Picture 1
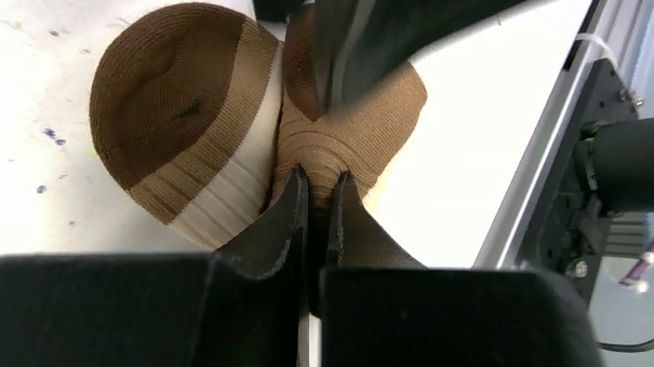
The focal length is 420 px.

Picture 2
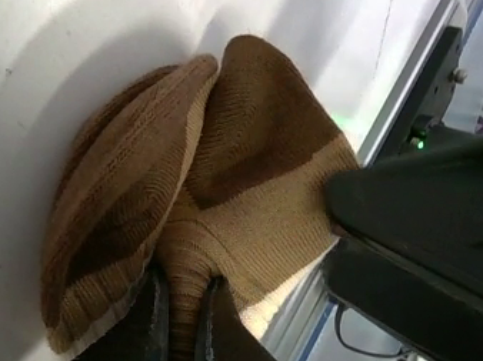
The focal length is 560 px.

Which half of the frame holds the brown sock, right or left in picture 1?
Left
